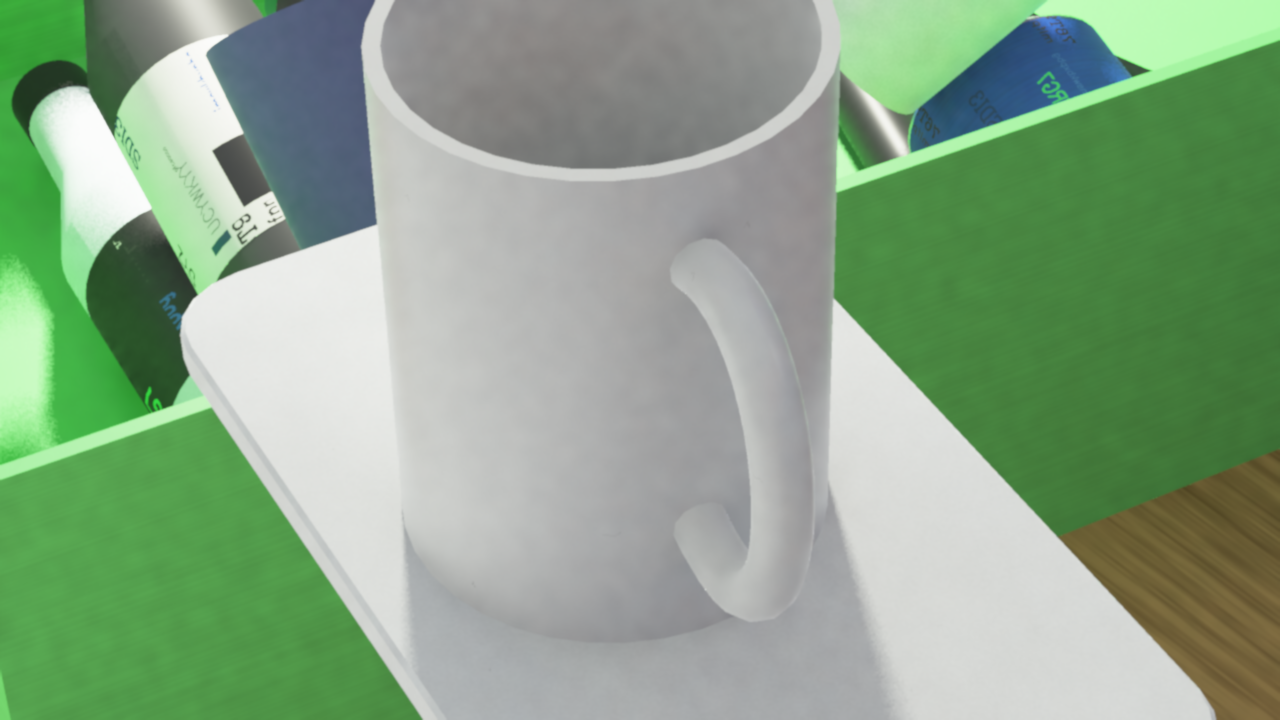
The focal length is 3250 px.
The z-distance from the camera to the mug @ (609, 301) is 51.4 cm.
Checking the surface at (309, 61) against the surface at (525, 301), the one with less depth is the surface at (525, 301).
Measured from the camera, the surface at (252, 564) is 86.6 cm away.
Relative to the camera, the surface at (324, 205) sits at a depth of 88.9 cm.
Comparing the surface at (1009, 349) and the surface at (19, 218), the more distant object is the surface at (19, 218).
